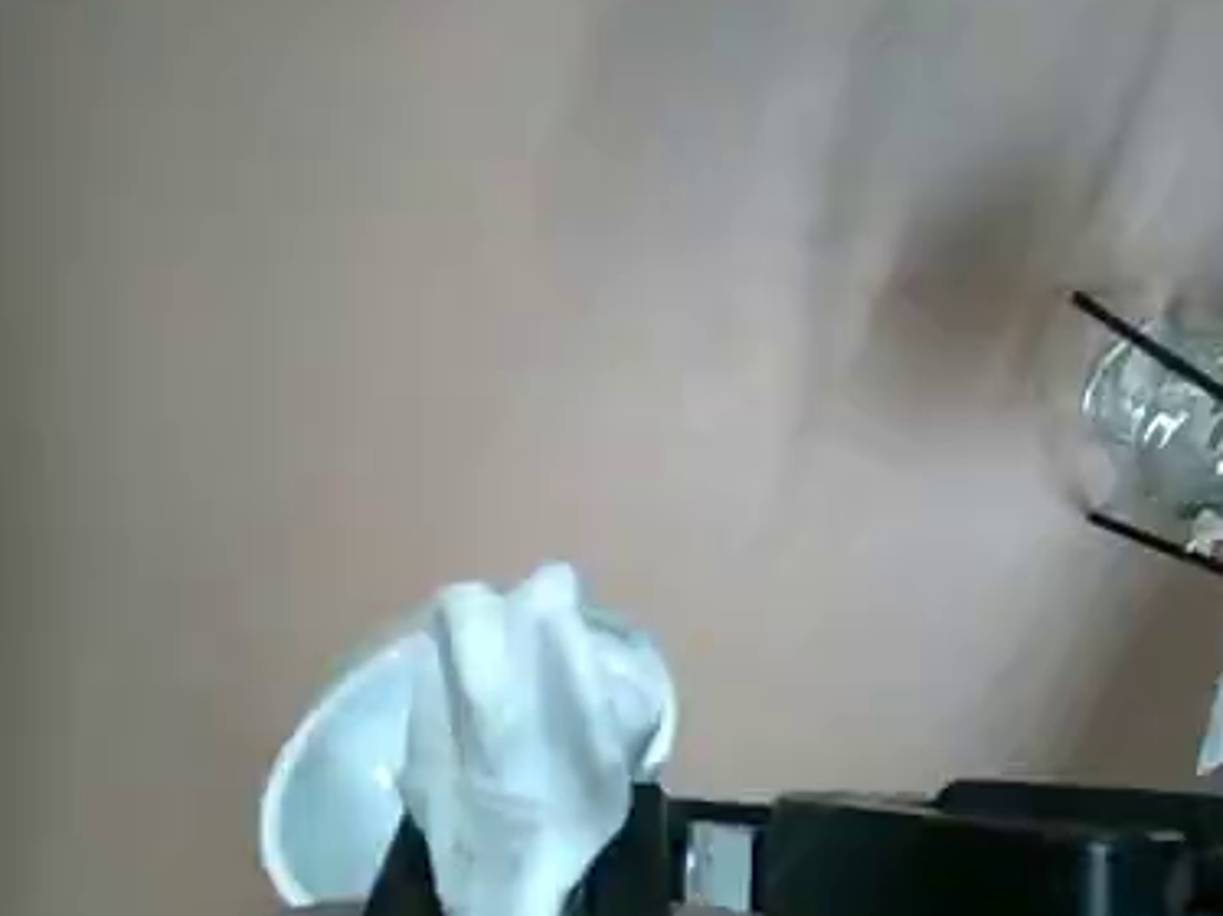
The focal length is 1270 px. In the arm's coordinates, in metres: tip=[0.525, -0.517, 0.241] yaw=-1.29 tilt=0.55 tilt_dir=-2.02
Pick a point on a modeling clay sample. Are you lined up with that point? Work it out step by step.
Modeling clay sample: at (515, 790)
Spot straight below the gripper: (233, 259)
Offset right in the picture ≈ -0.007 m, ignoring height (the point only appears right of the landing spot because of the viewpoint)
Offset up in the picture ≈ 0.023 m, ignoring height (the point only appears below the landing spot because of the viewpoint)
Picture right, in the arm's axes = (cos(yaw), sin(yaw)) = (cos(-1.29), sin(-1.29)) = (0.277, -0.961)
Picture up, in the arm's axes = (-sin(yaw), cos(yaw)) = (0.961, 0.277)
Move = offset right × picture right + offset up × picture up = -0.007 × (0.277, -0.961) + 0.023 × (0.961, 0.277) = (0.020, 0.013) m
Goal = tip + move = (0.525, -0.517) + (0.020, 0.013) = (0.545, -0.504) m
Distance to move = √(0.020² + 0.013²) = 0.024 m
Lined up (within 0.02 m)? 0.024 ≥ 0.02, so no
